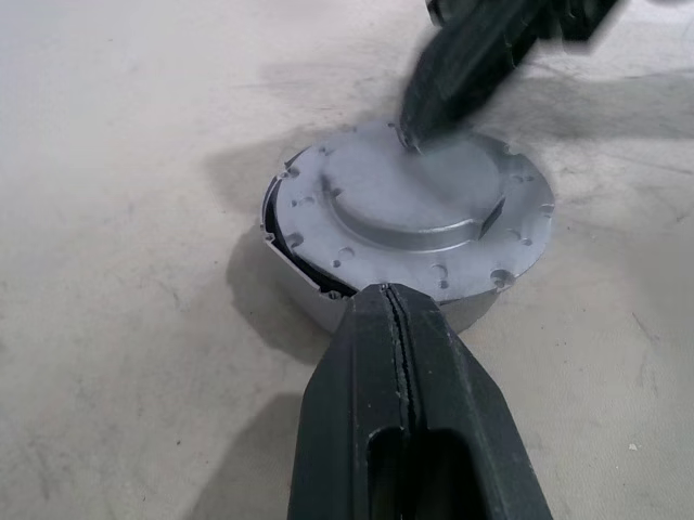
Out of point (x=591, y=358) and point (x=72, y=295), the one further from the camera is point (x=72, y=295).
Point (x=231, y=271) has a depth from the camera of 17.0 centimetres.
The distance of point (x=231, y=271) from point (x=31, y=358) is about 7.4 centimetres.
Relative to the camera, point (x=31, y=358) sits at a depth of 14.7 centimetres.
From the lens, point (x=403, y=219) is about 12.2 centimetres away.
